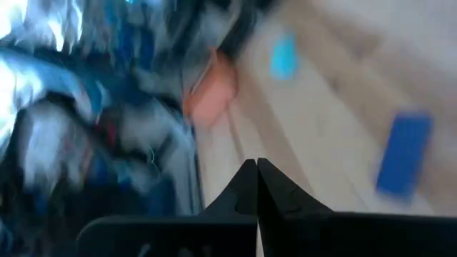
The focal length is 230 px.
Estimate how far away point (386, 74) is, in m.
0.231
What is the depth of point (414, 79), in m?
0.210
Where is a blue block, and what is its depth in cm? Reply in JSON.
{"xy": [404, 154], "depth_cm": 19.8}
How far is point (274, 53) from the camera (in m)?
0.392
